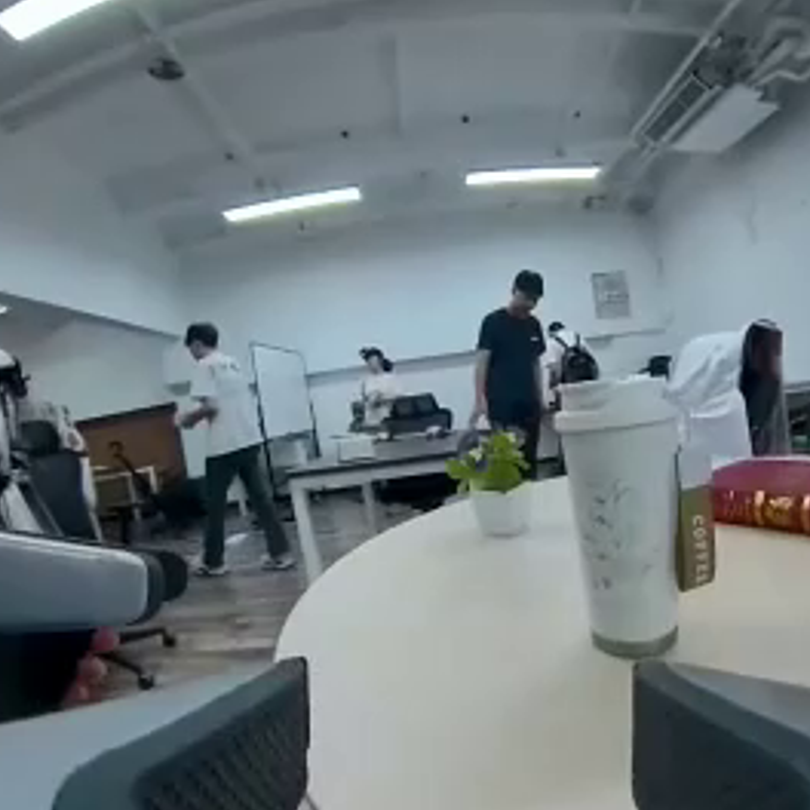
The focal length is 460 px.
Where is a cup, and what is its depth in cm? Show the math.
Position in the image: (621, 513)
Endpoints: (575, 525), (675, 509)
Size in pixels = sqrt((675 - 575)**2 + (525 - 509)**2) = 101 px
Real size ~ 6.9 cm
Distance = focal length * real size / size in pixels = 460 * 6.9 / 101 = 31.4 cm
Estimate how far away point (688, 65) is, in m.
2.61
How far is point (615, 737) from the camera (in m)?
0.24
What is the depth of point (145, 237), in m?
4.42
